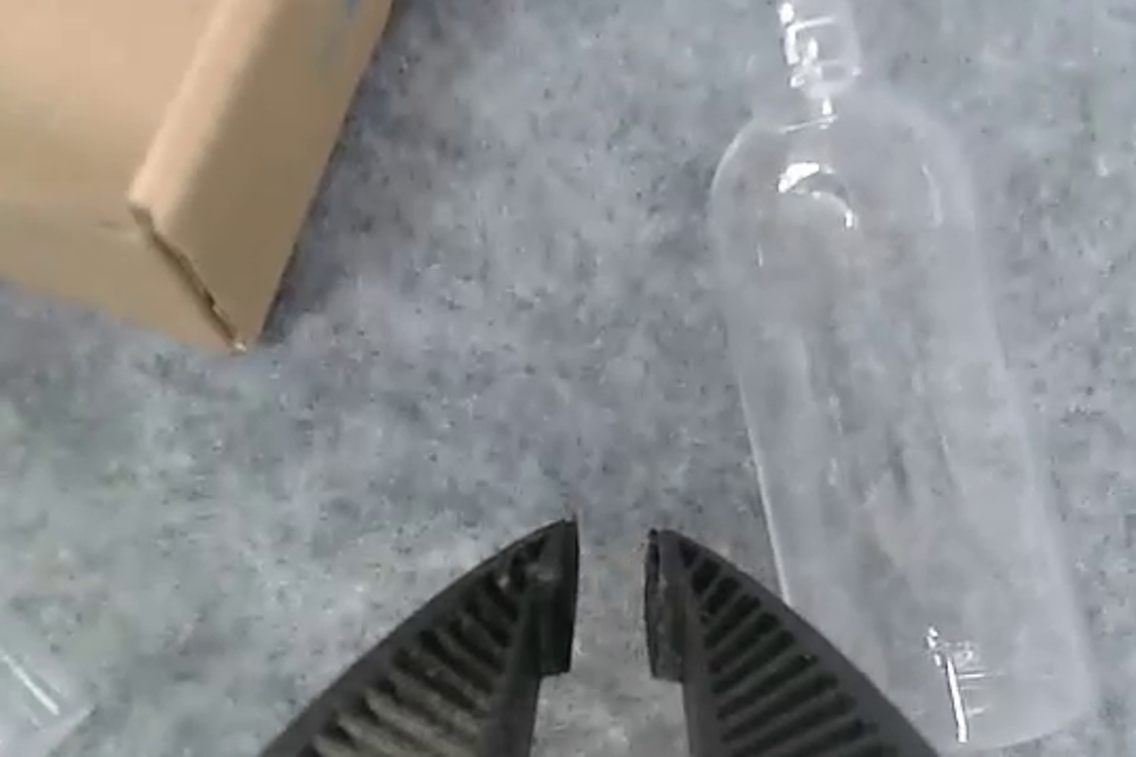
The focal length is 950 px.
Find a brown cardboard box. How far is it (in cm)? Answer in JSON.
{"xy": [166, 191], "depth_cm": 9.9}
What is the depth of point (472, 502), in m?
0.15
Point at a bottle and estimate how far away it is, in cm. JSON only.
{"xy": [908, 506], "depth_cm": 17.0}
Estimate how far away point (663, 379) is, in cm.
16.4
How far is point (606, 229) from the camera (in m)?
0.17
